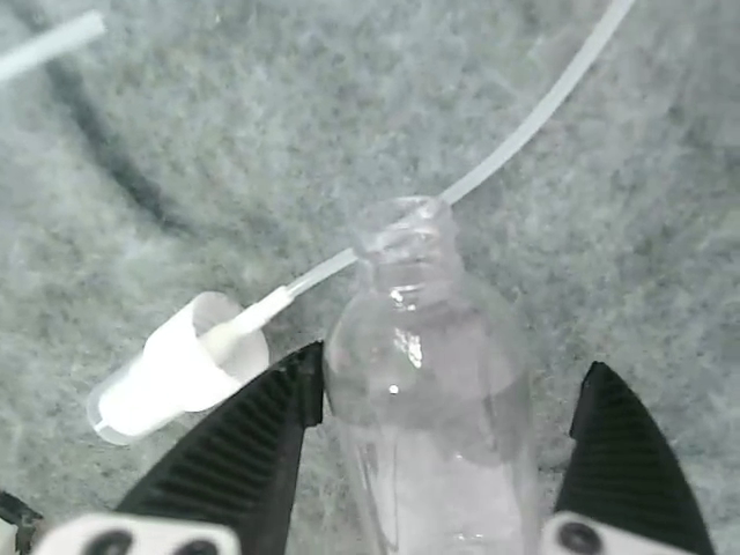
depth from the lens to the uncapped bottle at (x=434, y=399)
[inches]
4.6
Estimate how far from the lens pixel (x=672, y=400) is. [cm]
14.0
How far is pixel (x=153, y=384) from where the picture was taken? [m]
0.123
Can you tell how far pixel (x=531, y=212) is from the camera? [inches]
4.7
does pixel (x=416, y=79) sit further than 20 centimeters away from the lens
Nope.
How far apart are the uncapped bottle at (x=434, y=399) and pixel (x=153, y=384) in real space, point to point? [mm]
66
